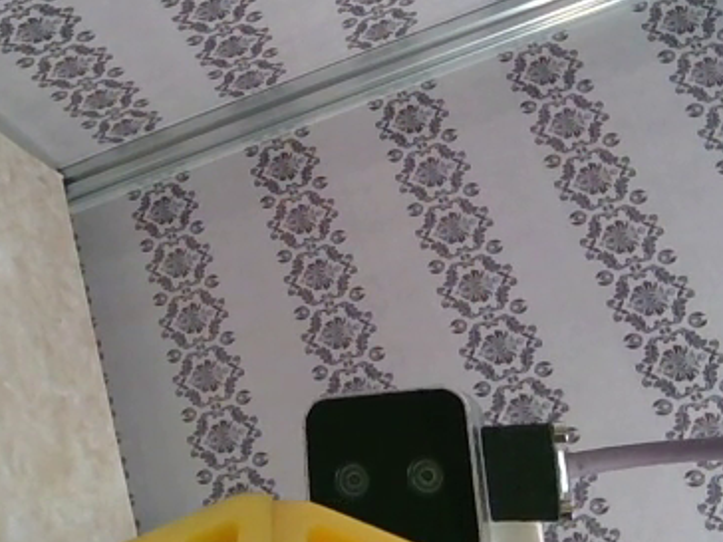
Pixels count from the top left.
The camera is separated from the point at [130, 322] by 76.6 cm.
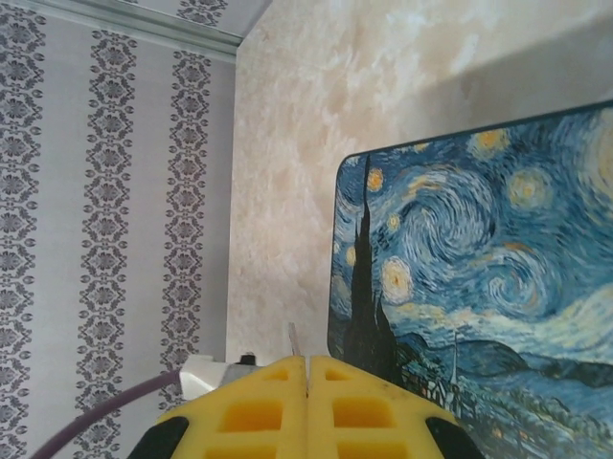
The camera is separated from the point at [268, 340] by 51.3 cm.
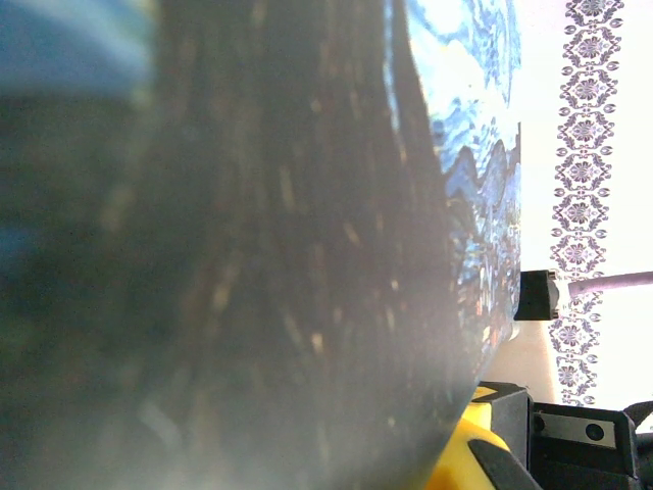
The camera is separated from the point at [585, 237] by 57.3 cm.
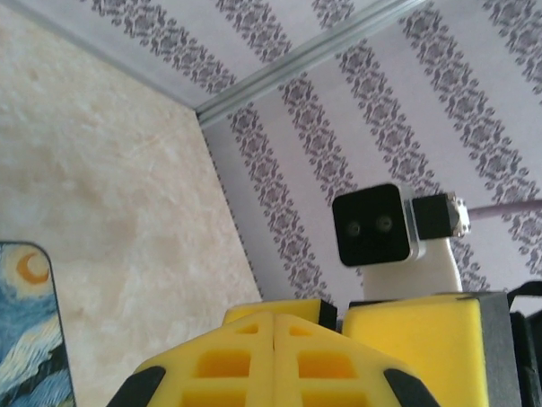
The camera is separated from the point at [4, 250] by 20.0 cm.
